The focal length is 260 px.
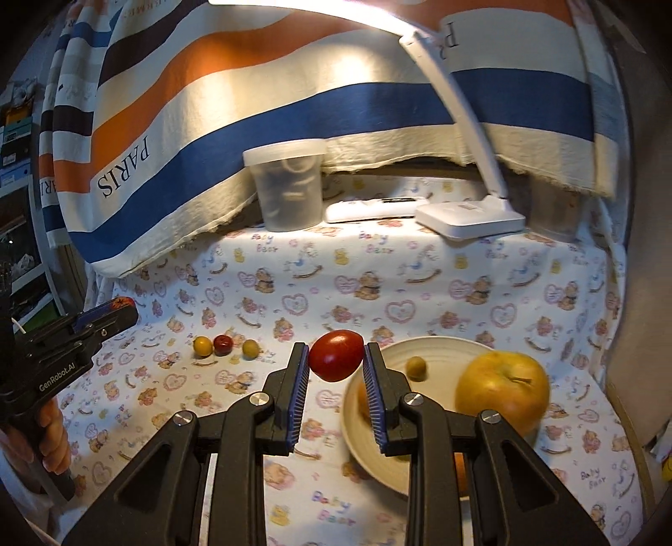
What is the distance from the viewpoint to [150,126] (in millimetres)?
233

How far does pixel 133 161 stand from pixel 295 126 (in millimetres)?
247

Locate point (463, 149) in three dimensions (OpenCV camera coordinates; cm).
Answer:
(15.3, -16.1, 25.2)

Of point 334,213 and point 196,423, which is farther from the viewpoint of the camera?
point 334,213

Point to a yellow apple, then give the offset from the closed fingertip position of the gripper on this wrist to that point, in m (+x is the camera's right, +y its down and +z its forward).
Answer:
(502, 392), offset (0.117, 0.042, 0.015)

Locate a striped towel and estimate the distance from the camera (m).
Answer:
[261, 109], 0.289 m

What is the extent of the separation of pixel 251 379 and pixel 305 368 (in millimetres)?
207

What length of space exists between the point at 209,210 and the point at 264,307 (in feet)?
0.486

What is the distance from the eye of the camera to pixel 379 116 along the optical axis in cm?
25.9

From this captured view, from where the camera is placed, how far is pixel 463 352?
0.268 metres

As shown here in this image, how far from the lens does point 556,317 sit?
23.0 cm

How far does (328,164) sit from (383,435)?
318 mm

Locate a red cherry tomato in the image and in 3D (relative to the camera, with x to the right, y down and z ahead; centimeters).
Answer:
(336, 355), at (0.0, 3.2, 11.1)

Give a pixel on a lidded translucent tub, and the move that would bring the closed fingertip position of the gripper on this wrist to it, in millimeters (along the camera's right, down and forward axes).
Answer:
(288, 185), offset (-56, -149, 148)

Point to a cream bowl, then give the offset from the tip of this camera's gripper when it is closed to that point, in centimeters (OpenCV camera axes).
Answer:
(444, 348), offset (12.6, 4.0, 14.8)

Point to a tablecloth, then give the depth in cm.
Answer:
[420,294], 28.2 cm

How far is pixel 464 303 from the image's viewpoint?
0.274m

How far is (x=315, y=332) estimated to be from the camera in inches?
13.11

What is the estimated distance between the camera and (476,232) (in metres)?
0.232

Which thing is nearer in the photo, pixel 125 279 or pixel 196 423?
pixel 196 423

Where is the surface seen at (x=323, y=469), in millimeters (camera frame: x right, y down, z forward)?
(-11, 157, 176)

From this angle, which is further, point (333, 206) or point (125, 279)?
point (125, 279)

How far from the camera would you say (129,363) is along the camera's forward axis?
290 mm
